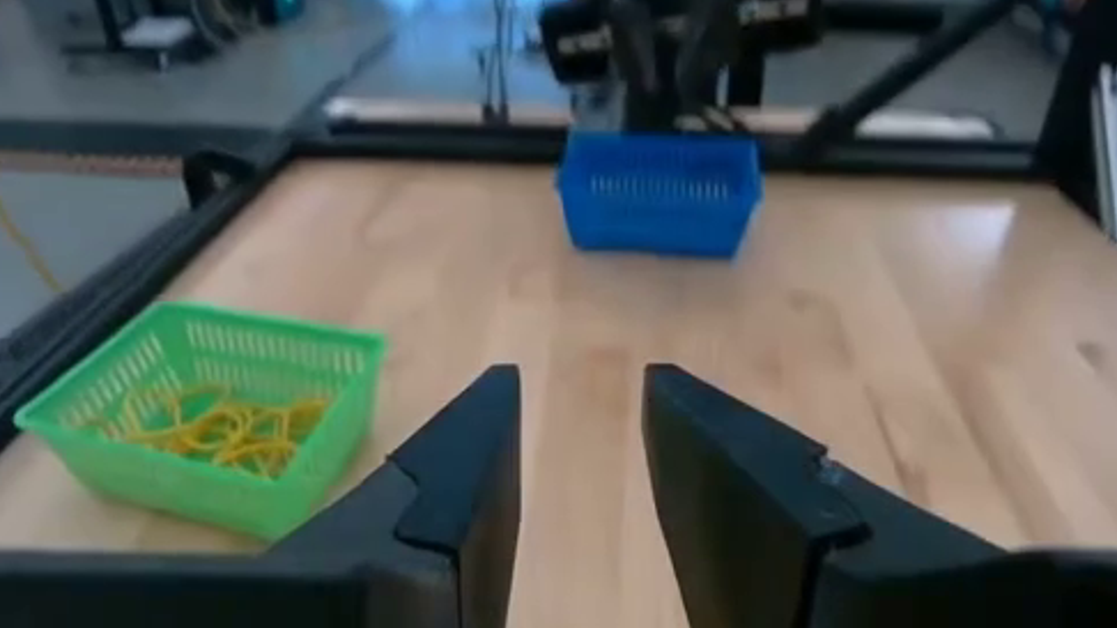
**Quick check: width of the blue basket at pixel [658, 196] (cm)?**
14.4

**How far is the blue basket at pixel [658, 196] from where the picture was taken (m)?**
0.548

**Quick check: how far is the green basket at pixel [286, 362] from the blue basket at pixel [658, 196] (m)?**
0.287

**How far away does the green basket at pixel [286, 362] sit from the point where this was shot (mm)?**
427

